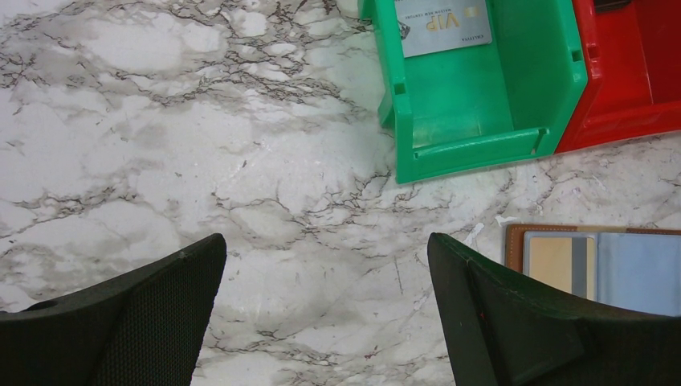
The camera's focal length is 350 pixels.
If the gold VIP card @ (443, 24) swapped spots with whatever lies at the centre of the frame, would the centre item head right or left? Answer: Right
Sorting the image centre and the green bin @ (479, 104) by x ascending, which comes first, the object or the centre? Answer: The centre
